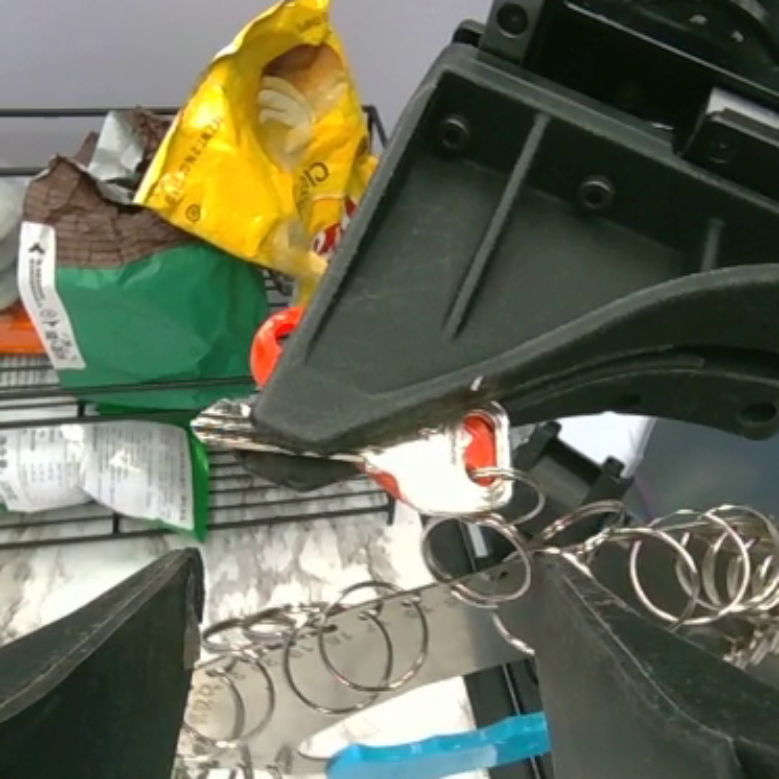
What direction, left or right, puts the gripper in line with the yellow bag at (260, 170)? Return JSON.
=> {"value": "left"}
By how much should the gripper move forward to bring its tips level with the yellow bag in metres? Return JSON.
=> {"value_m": 0.33}
